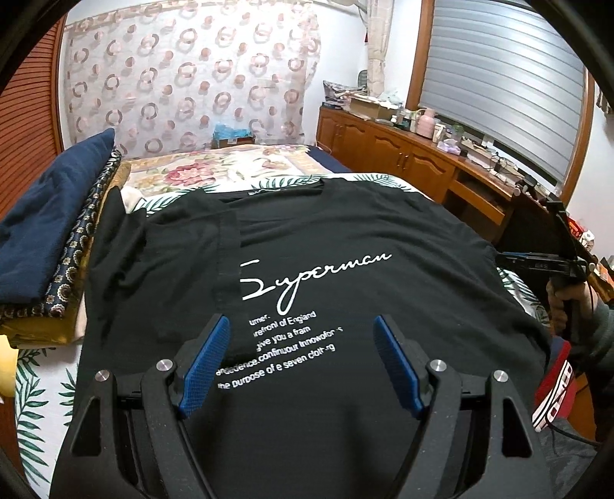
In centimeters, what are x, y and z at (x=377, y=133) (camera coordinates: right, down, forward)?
(56.1, -91.9, 148.7)

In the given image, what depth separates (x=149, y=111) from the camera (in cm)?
131.0

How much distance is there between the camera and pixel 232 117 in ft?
5.51

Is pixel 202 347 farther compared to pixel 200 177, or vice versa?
pixel 200 177

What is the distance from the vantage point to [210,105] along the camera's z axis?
153.2 centimetres

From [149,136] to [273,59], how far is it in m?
1.20

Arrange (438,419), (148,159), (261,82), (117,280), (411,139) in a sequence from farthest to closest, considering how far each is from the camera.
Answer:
(261,82)
(411,139)
(148,159)
(117,280)
(438,419)

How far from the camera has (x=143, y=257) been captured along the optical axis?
0.641 ft

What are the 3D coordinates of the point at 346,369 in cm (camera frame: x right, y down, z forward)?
(3.3, 7.9, 15.6)

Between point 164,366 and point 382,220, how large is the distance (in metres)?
0.31

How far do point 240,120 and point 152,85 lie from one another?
0.85m

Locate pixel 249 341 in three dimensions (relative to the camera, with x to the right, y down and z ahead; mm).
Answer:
(-37, 58, 161)

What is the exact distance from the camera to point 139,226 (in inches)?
7.99

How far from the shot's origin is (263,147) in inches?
52.57

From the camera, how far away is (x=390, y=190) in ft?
1.23

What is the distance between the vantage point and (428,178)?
124.4 centimetres

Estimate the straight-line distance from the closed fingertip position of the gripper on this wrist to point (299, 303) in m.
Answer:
0.07

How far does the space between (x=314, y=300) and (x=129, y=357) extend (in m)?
0.16

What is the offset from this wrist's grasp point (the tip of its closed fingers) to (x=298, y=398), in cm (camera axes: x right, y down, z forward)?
(-0.1, 5.6, 0.6)

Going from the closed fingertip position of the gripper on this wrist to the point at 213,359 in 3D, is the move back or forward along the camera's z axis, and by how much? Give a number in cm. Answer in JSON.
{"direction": "back", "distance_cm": 4.0}

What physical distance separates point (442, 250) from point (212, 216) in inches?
11.48

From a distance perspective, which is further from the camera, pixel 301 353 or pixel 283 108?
pixel 283 108

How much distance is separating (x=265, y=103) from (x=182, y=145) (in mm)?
793

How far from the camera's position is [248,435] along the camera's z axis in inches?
4.44

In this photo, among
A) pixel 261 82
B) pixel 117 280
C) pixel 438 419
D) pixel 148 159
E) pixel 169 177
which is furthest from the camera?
pixel 261 82

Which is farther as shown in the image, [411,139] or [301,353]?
[411,139]

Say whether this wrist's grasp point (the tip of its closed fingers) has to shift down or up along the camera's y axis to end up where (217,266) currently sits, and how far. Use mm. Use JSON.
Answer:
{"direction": "up", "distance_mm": 29}
